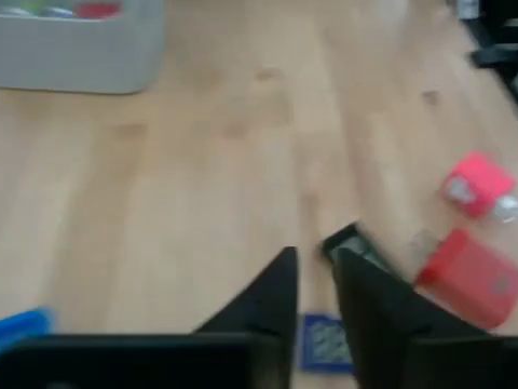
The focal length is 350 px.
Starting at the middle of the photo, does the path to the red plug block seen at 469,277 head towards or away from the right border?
towards
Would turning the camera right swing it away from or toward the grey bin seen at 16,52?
away from
